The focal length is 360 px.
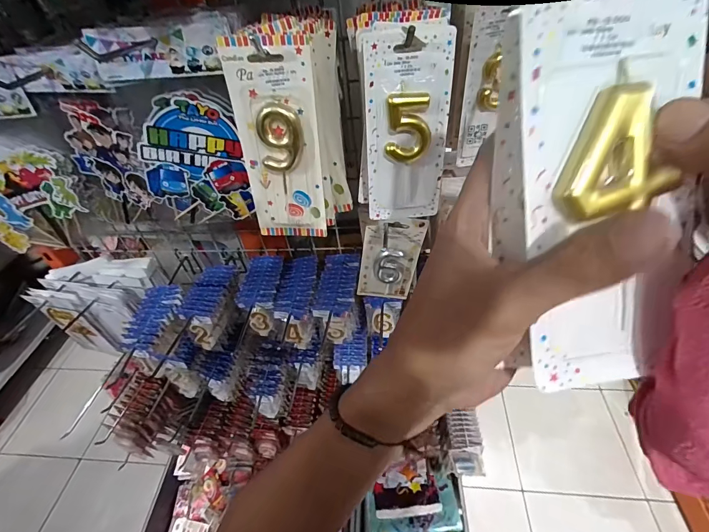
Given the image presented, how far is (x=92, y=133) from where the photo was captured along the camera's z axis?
1.262ft

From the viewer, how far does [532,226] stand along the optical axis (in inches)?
5.71

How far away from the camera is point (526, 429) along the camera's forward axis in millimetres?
1363

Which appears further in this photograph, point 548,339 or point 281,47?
point 281,47

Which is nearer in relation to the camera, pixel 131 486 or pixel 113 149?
pixel 113 149

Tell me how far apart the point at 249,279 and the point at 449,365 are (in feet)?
1.815

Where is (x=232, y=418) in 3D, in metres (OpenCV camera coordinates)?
(-0.301, 0.376, 0.895)

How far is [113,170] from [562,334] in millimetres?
473

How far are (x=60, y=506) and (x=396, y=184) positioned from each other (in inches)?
71.10

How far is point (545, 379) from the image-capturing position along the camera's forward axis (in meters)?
0.156

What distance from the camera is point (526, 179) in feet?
0.463

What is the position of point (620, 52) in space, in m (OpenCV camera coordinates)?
(0.098, -0.079, 0.134)

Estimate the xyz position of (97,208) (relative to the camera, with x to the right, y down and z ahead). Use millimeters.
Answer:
(-335, -75, 474)

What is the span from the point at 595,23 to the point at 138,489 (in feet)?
7.046

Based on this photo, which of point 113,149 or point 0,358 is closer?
point 113,149

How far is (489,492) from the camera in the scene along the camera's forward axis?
4.073ft

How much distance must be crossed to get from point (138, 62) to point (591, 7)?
348mm

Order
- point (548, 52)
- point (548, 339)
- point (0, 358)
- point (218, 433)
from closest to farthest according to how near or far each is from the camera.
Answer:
point (548, 52) < point (548, 339) < point (218, 433) < point (0, 358)

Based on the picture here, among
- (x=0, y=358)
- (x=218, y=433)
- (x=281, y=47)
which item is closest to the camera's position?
(x=281, y=47)

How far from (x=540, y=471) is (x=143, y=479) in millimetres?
1684

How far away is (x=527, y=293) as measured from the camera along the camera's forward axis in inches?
5.14

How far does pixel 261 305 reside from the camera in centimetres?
62.2

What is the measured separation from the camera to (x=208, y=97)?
36.6 centimetres
